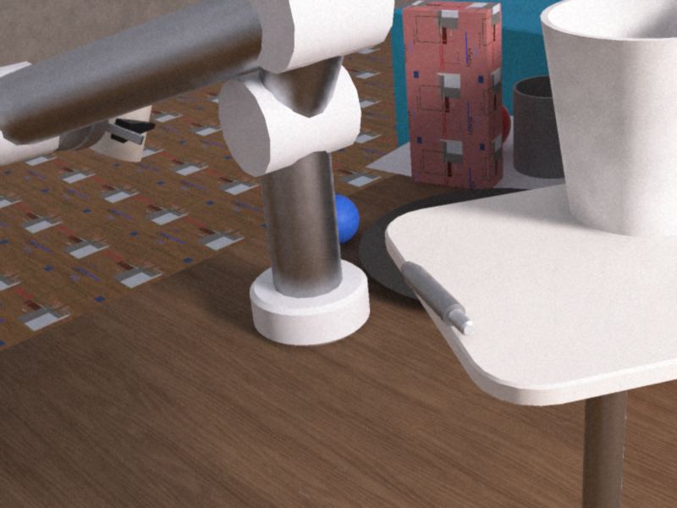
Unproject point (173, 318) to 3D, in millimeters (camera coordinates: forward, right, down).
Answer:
(834, -141, 56)

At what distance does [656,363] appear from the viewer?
0.31m

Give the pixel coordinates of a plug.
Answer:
[437,297]

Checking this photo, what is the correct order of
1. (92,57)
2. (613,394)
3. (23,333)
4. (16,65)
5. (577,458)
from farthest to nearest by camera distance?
(23,333) > (16,65) > (92,57) > (577,458) > (613,394)

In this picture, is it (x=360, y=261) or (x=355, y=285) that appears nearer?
(x=355, y=285)

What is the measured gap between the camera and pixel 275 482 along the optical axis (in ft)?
2.06

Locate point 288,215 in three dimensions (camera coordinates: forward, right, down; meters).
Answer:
(0.742, -0.038, -0.029)

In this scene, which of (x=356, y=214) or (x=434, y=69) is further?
(x=434, y=69)

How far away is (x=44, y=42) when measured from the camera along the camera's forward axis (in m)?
4.28

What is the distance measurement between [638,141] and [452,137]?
65.7 cm

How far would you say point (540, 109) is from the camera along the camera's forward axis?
100.5 centimetres

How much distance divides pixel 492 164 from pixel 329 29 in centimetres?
41.9

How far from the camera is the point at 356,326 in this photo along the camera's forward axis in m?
0.78

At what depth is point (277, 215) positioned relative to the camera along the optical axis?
0.75m

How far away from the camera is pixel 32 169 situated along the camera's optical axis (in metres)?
3.50

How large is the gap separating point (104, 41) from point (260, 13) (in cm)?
13.3

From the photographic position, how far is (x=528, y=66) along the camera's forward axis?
2.29m

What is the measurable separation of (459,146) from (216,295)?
31.5cm
